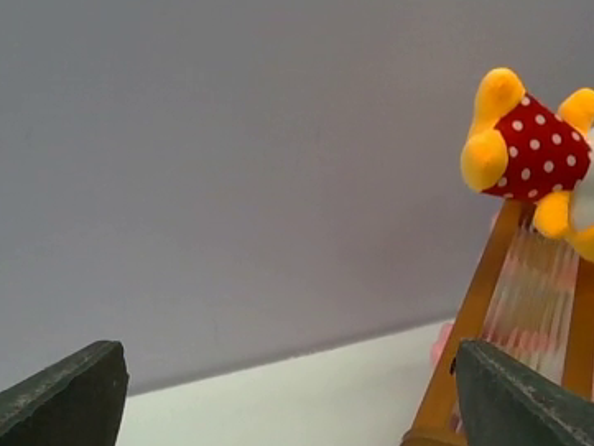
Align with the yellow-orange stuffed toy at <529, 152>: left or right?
right
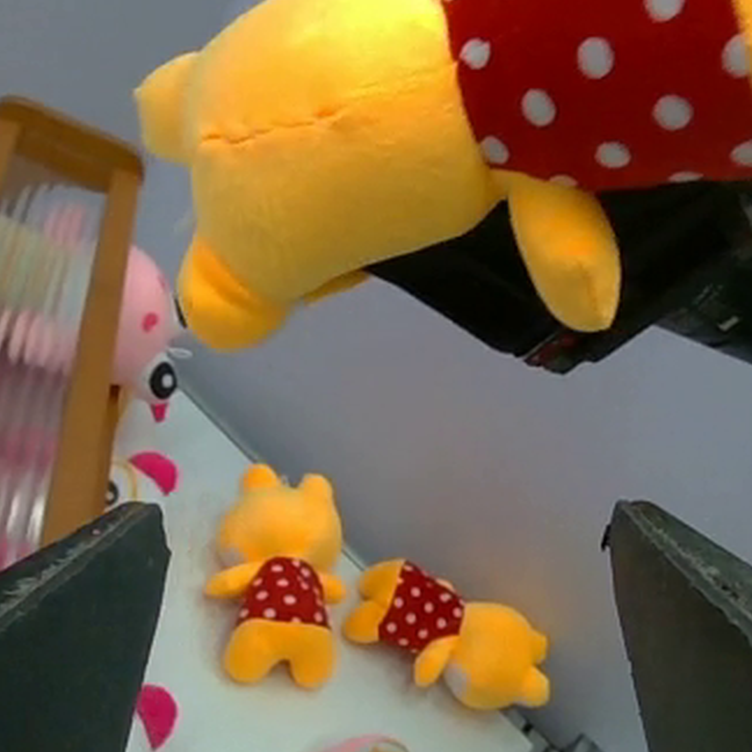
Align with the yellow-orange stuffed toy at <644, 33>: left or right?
right
